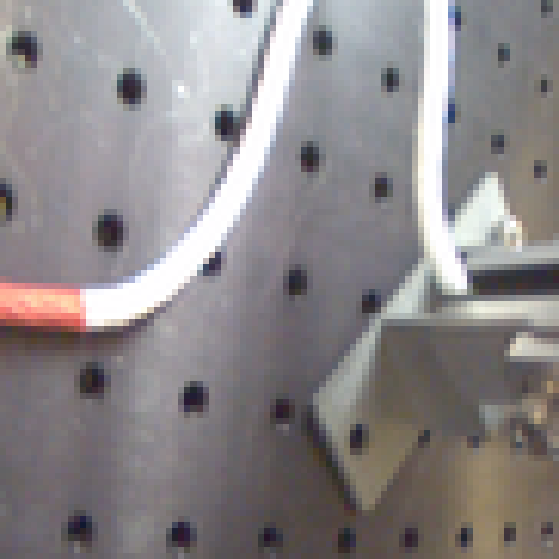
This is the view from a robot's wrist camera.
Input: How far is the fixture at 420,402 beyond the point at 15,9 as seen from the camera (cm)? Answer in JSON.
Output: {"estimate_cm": 4.9}
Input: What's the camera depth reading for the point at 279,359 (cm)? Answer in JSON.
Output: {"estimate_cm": 16.2}
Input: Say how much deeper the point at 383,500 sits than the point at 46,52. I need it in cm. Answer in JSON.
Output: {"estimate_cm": 5.0}
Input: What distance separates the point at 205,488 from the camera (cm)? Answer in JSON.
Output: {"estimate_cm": 15.0}
